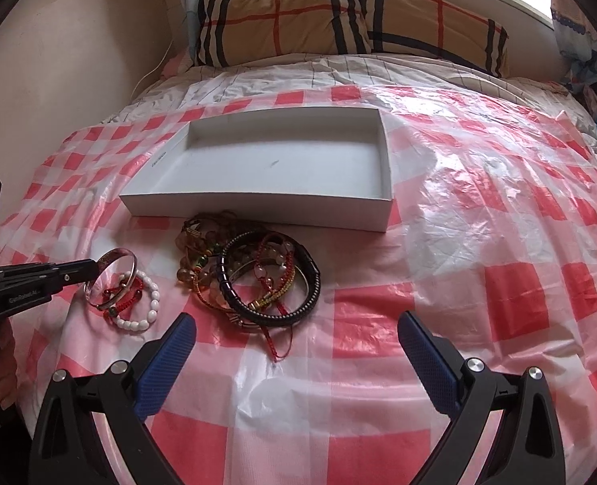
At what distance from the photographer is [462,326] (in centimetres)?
13.2

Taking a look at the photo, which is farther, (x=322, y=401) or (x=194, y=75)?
(x=194, y=75)

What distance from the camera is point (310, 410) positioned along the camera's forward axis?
112 millimetres

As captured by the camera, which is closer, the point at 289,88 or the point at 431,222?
the point at 431,222

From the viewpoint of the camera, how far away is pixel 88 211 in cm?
26.4

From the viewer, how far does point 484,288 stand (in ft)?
0.445

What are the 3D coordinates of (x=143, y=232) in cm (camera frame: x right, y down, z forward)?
(-17.0, -1.2, 23.5)

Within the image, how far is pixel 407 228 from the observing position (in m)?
0.189

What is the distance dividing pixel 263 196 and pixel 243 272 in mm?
62

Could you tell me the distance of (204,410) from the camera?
11.4cm

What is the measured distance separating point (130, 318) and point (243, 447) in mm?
141

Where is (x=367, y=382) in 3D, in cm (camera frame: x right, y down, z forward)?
(4.0, 8.1, 12.3)

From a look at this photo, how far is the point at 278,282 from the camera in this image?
0.597 feet

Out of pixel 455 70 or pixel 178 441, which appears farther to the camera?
pixel 455 70

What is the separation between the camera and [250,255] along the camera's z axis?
0.197 meters

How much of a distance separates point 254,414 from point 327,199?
153 mm

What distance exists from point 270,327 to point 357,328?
0.058m

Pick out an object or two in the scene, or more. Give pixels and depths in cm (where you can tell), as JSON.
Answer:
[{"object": "red-and-white checked plastic sheet", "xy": [476, 238], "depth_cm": 15.5}, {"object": "white box", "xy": [279, 170], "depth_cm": 26.7}, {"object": "plaid pillow", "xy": [295, 17]}]
